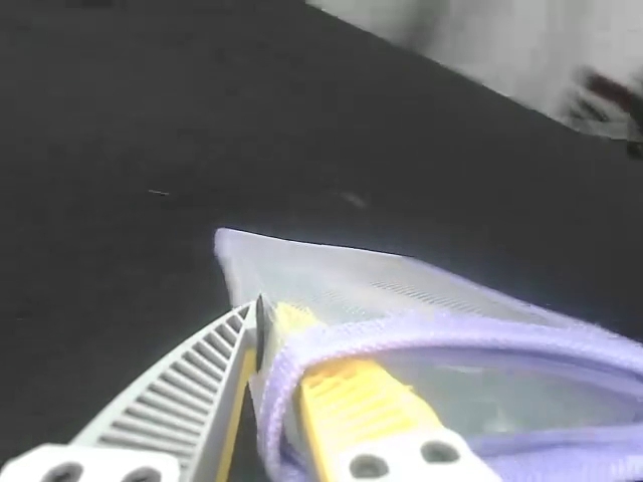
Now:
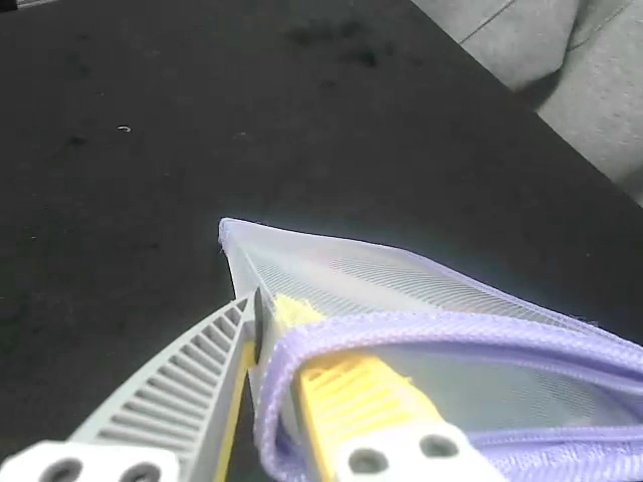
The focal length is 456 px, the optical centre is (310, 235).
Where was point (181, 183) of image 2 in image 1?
out of view
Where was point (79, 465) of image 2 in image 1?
on the gripper
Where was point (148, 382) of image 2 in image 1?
on the gripper
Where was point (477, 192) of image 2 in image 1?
[283, 105]
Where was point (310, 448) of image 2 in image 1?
on the gripper
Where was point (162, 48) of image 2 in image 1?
out of view
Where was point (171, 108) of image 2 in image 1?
out of view
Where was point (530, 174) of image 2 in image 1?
[328, 70]
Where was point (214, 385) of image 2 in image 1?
on the gripper
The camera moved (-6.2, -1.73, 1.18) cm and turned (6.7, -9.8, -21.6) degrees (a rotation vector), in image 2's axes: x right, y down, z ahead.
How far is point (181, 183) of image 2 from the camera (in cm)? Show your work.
Match in image 1: out of view, so can't triangulate
Depth ~ 33.0 cm
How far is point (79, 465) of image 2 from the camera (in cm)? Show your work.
Match in image 1: it moves with the camera, so can't triangulate
Depth ~ 7.1 cm
